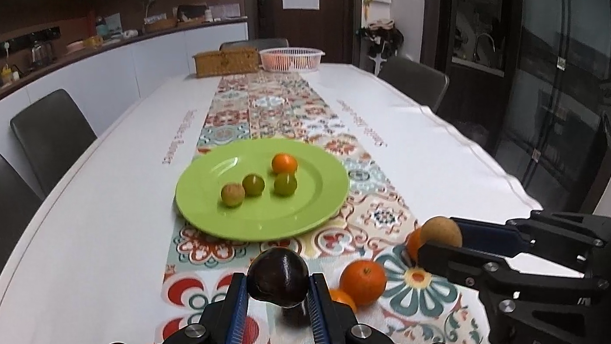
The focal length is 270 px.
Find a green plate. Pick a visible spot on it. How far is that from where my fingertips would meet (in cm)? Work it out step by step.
Where the fingertips would meet: at (276, 282), depth ≈ 13.1 cm
Green plate: at (269, 216), depth ≈ 30.3 cm
Ahead = object depth − fingertip depth = 30.3 − 13.1 = 17.2 cm
Right of the fingertips ≈ -0.8 cm
Down from the fingertips ≈ -3.0 cm
Total distance = √(ahead² + right² + down²) = √(17.2² + (-0.8)² + (-3.0)²) = 17.5 cm
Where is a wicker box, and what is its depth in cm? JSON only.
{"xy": [237, 60], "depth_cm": 91.9}
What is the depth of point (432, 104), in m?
0.619
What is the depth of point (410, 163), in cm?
39.9
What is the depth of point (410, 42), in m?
1.604
